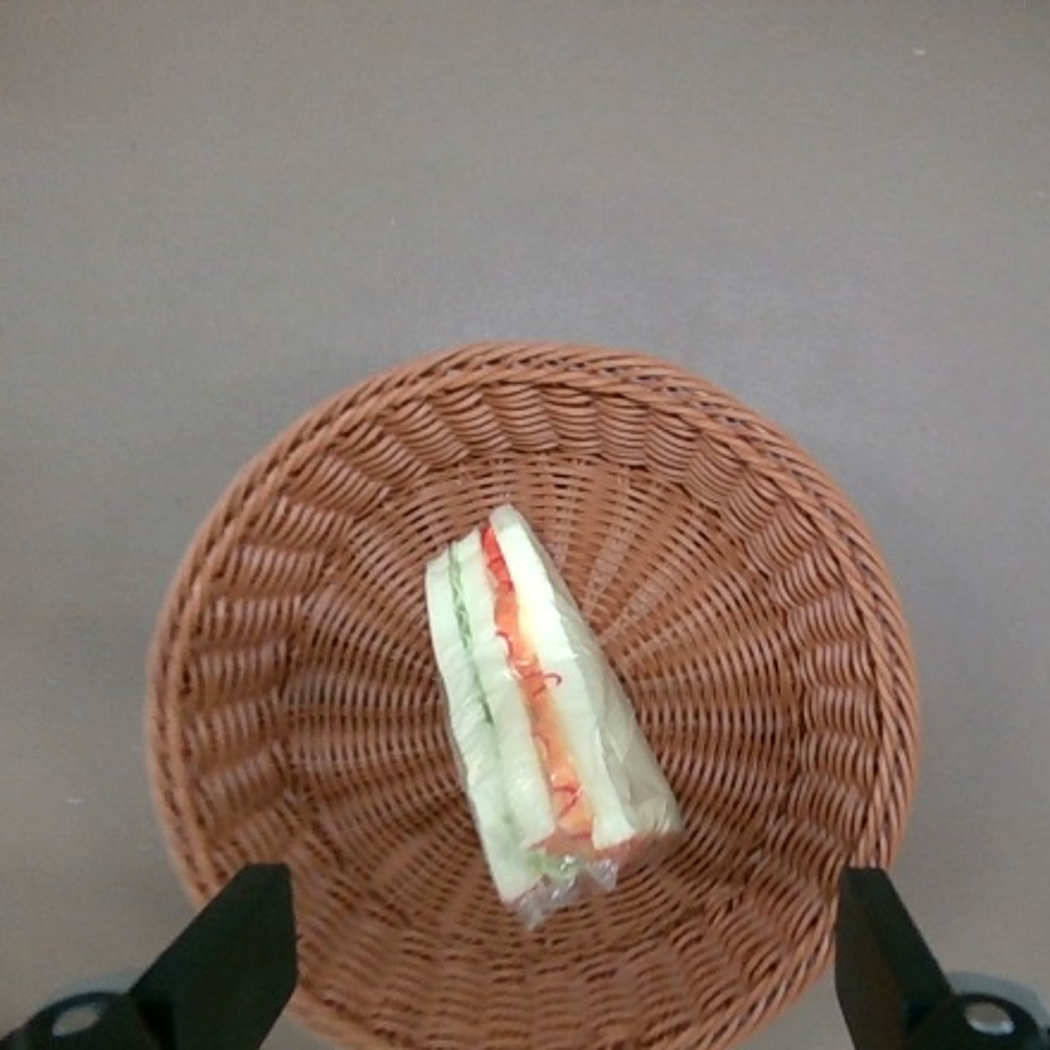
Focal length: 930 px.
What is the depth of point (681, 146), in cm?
38.9
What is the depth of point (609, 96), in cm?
38.6
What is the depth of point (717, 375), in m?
0.40
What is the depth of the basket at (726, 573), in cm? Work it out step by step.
Physical span ≈ 28.7 cm
Edges: (289, 432), (786, 1006)
Span in pixels = √((786 - 289)² + (1006 - 432)²) = 759 px
Distance = focal length × physical span / span in pixels = 930 × 28.7 / 759 = 35.2 cm
